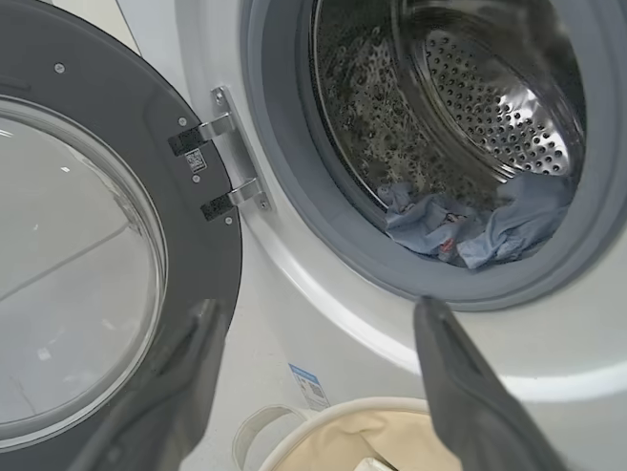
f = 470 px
more distant: the spot at <168, 196> or the spot at <441, 35>	spot at <441, 35>
less depth (the spot at <47, 378> vs the steel drum seen at <476, 82>)	spot at <47, 378>
the spot at <136, 31> camera depth (centimeters)	48.7
the spot at <609, 189> distance from lens (centimeters)	26.8
3D distance between the spot at <168, 196> and the steel drum seen at <476, 82> (centimeters)	44.2
nearer of the spot at <8, 115> and the spot at <314, 68>	spot at <8, 115>
